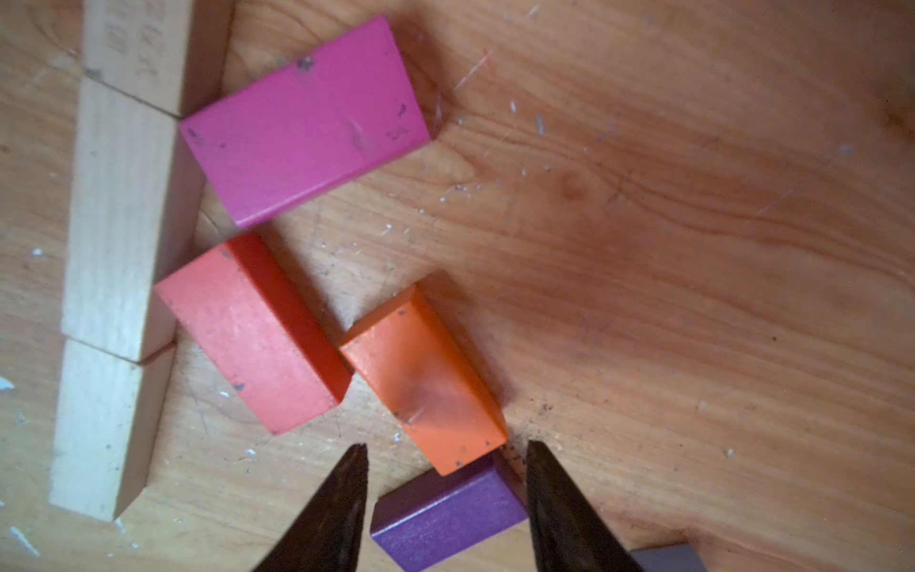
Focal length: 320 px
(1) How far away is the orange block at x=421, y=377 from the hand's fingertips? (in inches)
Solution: roughly 1.0 inches
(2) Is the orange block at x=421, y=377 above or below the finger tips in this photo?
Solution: above
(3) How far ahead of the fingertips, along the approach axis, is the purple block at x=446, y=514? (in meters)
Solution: roughly 0.012 meters
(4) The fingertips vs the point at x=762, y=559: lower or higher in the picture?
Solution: higher
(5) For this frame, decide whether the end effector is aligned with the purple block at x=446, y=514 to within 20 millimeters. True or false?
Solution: false
